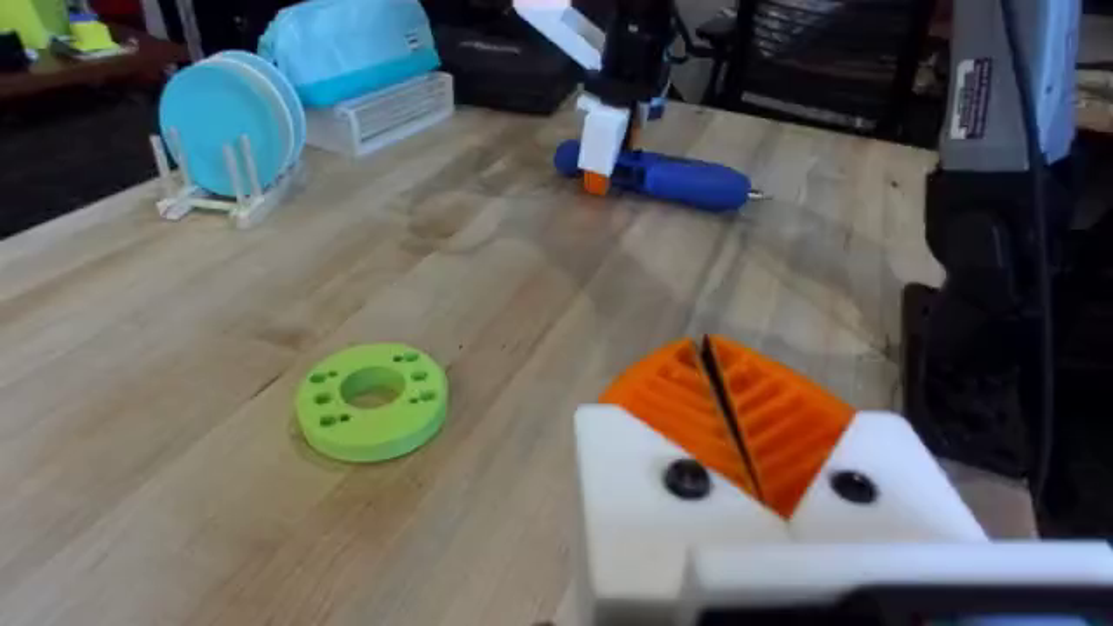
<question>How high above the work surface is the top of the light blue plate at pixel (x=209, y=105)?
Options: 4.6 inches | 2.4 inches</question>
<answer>4.6 inches</answer>
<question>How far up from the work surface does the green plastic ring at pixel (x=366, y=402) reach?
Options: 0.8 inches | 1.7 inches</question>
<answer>0.8 inches</answer>
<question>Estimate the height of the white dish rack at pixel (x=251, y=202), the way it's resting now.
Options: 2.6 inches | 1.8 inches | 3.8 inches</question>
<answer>1.8 inches</answer>
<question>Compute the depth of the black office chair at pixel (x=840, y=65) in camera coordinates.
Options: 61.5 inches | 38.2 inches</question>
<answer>61.5 inches</answer>
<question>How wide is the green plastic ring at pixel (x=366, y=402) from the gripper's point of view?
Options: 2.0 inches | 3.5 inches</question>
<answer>3.5 inches</answer>
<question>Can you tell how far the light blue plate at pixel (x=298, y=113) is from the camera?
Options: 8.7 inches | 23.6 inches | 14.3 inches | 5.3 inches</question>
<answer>23.6 inches</answer>
